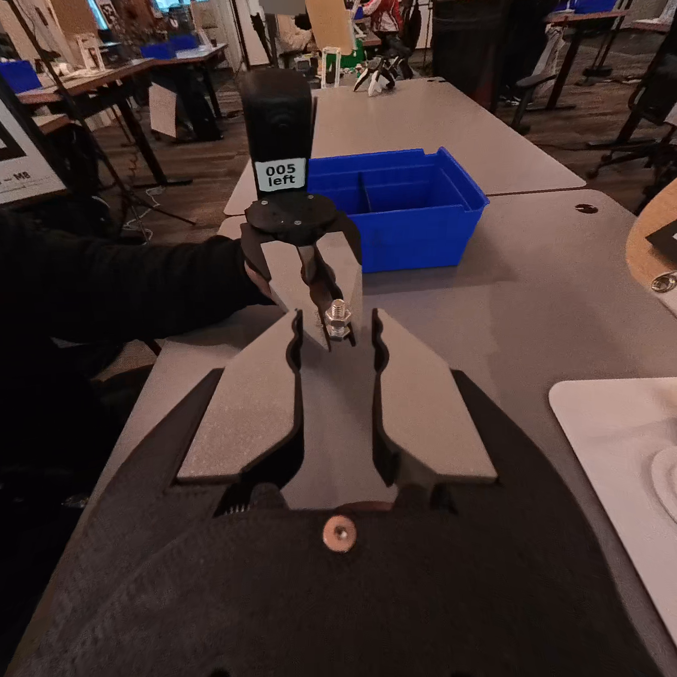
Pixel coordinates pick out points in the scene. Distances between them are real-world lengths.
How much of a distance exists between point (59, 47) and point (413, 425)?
5.665 m

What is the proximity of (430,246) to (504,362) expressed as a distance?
18.8 centimetres

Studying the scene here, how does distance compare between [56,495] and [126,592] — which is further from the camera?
[56,495]

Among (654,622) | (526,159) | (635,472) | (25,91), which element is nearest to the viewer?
(654,622)

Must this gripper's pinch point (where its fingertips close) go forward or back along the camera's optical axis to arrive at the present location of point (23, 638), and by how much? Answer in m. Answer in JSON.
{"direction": "forward", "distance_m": 0.052}

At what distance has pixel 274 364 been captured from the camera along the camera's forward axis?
0.095m

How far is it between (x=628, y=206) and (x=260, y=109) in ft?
8.764

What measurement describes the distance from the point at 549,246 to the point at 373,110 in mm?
936

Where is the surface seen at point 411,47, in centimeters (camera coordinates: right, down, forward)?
(103.6, -414.1, 404.1)

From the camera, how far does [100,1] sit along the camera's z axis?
317.0 centimetres

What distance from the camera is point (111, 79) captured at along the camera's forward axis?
1699 millimetres

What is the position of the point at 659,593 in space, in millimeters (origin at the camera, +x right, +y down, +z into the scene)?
(220, 175, 194)

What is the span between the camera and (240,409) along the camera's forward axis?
0.258ft

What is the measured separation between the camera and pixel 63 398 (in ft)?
1.233

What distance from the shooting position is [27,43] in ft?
7.890

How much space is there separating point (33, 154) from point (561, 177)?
1.089 m

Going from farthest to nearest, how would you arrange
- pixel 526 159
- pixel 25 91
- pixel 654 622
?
pixel 25 91 > pixel 526 159 > pixel 654 622

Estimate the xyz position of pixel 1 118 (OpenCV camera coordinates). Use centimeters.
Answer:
(-62.0, -40.5, 52.3)

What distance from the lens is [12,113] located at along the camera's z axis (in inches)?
20.69

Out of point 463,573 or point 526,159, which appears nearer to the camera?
point 463,573

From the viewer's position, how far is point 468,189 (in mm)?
403

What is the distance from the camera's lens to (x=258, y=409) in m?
0.079

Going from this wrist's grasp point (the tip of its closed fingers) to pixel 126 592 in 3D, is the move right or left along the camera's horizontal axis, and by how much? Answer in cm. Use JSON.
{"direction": "left", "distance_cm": 3.2}

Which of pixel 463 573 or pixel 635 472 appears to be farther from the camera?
pixel 635 472

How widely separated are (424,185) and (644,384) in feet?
1.429

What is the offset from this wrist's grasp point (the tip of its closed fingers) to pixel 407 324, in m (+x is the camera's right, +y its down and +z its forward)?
(0.090, -0.004, 0.220)

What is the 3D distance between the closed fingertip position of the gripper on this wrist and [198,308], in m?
0.283
